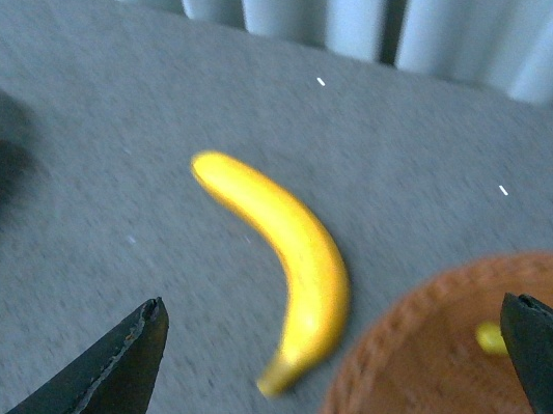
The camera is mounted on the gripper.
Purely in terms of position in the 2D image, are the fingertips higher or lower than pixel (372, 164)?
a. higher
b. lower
b. lower

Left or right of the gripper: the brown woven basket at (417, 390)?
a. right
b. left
a. right

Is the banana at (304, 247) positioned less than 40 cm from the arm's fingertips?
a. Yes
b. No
a. Yes

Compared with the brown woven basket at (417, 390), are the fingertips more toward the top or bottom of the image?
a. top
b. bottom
a. top

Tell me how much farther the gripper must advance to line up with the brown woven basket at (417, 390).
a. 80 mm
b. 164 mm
a. 80 mm

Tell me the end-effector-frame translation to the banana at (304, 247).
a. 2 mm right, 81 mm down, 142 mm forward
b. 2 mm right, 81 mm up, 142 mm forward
a. 2 mm right, 81 mm down, 142 mm forward

